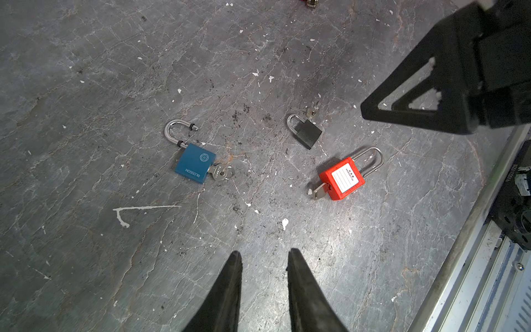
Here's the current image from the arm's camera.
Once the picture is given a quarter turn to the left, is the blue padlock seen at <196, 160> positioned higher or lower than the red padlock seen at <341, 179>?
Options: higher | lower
lower
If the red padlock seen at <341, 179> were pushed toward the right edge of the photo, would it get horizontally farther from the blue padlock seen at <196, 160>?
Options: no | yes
yes
